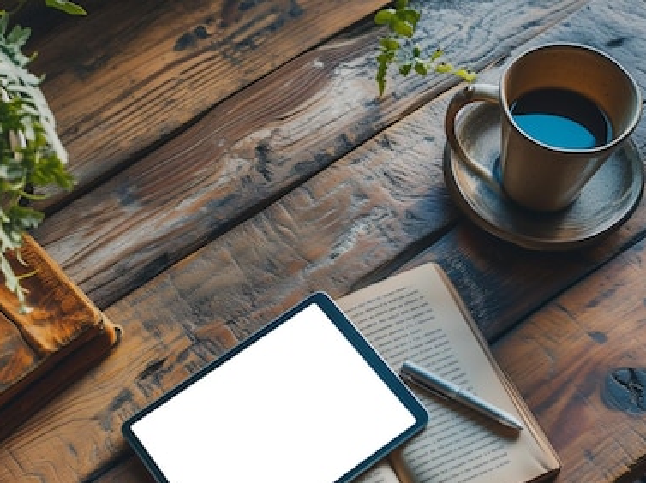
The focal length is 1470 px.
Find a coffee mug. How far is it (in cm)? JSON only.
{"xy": [552, 122], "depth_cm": 119.9}
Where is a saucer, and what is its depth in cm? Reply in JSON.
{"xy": [533, 223], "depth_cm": 122.0}
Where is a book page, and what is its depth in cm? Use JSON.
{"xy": [453, 429], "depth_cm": 116.1}
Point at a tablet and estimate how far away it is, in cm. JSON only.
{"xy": [273, 427], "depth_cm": 116.4}
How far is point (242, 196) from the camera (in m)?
1.260
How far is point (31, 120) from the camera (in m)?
1.063
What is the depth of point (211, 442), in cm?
115.8
